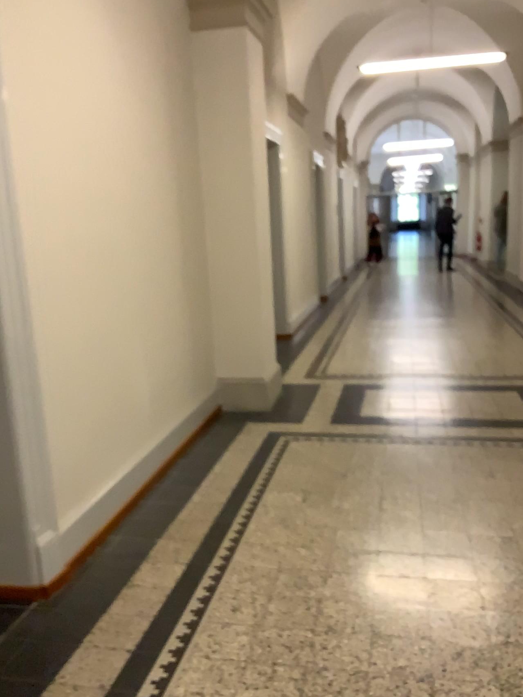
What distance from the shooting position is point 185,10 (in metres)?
4.72

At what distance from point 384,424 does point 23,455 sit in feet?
8.88

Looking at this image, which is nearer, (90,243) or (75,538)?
(75,538)

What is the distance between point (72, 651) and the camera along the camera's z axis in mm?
2282

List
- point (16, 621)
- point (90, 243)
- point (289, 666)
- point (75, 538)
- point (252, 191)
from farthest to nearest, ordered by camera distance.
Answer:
point (252, 191) → point (90, 243) → point (75, 538) → point (16, 621) → point (289, 666)

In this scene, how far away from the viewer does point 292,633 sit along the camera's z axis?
233 centimetres

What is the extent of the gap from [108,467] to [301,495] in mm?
1016

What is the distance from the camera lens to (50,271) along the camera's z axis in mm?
2786

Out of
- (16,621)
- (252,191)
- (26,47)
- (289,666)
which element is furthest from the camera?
(252,191)

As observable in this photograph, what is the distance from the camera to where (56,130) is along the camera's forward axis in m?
2.88

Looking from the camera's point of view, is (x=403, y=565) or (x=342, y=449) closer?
(x=403, y=565)

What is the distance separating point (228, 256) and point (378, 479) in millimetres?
2138

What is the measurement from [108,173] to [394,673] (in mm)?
2620

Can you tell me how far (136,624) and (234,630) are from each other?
37 cm

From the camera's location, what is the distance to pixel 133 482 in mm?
3528

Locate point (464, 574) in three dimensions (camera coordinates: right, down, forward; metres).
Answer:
(0.82, 0.91, 2.64)

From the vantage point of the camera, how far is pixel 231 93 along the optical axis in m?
4.74

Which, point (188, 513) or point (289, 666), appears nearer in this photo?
point (289, 666)

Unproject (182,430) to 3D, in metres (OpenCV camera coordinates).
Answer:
(-0.52, 0.54, 4.33)

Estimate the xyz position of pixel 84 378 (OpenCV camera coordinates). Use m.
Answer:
(-0.82, 0.14, 3.07)

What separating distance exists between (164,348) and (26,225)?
1.62m

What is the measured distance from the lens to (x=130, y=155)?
3.67 meters

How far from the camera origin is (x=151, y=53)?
4.05 meters
